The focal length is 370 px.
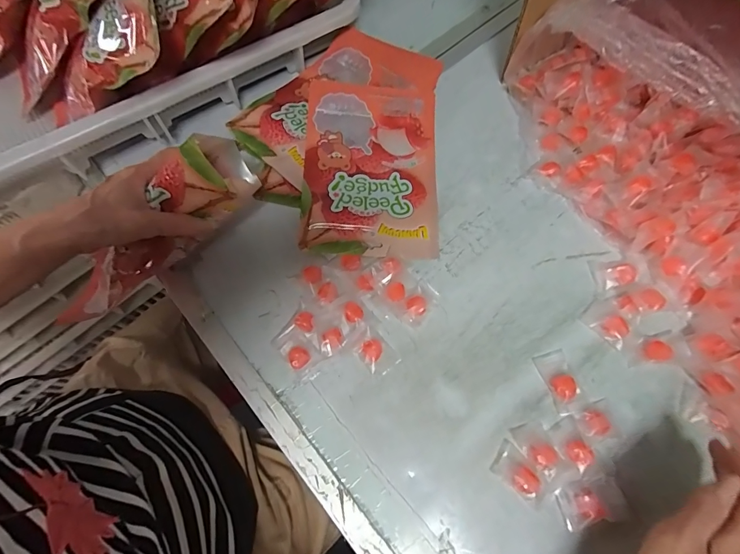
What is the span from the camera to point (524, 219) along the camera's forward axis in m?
0.432

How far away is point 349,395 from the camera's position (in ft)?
1.216

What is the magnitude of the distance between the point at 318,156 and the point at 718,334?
0.448 meters

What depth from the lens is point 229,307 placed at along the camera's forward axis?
408mm

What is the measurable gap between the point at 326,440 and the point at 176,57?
43.1cm

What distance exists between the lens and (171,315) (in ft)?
1.865

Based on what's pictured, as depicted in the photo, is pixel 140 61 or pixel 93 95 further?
pixel 93 95

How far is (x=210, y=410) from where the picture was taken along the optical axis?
17.73 inches

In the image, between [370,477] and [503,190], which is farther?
[503,190]

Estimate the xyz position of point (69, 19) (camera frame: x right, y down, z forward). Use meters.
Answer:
(-0.321, -0.275, 0.396)

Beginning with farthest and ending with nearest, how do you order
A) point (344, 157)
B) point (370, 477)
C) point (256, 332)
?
point (344, 157) > point (256, 332) > point (370, 477)

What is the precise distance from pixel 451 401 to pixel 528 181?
0.274 m

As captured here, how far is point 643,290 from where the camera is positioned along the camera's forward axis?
38.3cm

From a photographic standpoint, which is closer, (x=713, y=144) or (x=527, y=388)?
(x=527, y=388)

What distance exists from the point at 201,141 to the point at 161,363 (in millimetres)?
298

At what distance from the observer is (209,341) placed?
0.397 metres

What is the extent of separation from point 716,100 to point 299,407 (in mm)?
488

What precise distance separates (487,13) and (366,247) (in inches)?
16.99

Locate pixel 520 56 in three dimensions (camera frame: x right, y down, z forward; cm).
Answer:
(18.5, -27.1, 45.6)

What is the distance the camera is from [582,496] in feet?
1.066

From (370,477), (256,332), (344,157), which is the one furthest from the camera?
(344,157)

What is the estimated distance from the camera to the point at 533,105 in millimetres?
461

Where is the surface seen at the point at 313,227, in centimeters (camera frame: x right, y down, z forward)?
(-6.2, -5.5, 40.9)
